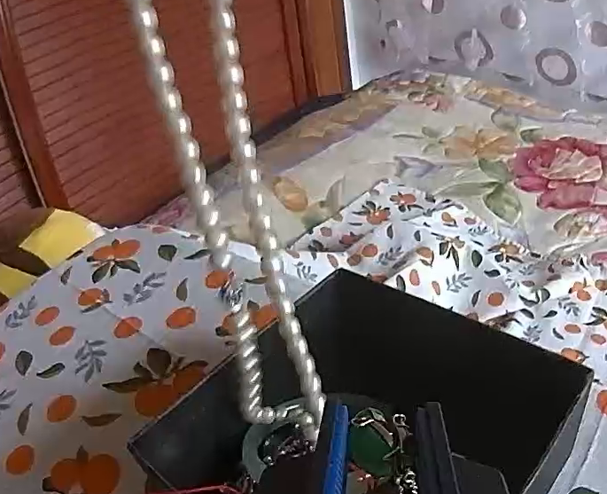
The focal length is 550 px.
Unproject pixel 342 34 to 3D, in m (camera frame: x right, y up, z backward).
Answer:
(0.147, 0.925, -2.246)

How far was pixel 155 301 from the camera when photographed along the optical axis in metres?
0.362

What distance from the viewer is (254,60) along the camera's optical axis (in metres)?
1.207

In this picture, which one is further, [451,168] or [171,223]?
[451,168]

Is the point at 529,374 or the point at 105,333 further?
the point at 105,333

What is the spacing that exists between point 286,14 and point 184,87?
34.7 cm

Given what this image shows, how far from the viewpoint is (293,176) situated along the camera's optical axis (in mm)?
960

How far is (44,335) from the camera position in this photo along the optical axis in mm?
352

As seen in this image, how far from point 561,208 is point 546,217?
40 mm

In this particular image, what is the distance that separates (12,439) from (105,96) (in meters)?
0.790

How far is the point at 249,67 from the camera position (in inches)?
47.32

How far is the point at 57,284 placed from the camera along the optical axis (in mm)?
406

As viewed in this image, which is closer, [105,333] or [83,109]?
[105,333]

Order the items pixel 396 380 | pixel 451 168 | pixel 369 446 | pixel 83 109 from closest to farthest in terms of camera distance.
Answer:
pixel 369 446 → pixel 396 380 → pixel 83 109 → pixel 451 168

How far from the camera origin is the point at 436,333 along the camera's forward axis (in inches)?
8.79

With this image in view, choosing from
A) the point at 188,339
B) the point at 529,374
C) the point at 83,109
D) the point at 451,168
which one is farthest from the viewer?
the point at 451,168

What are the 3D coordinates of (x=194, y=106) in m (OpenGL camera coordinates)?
(-0.233, 0.293, -1.109)

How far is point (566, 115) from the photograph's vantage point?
1156mm

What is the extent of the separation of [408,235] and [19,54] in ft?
2.247

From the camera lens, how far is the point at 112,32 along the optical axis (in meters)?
0.909

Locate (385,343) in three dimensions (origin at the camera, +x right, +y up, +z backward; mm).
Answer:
(37, -44, -245)

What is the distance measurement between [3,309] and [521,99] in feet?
4.022

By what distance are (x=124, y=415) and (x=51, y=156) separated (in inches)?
28.79
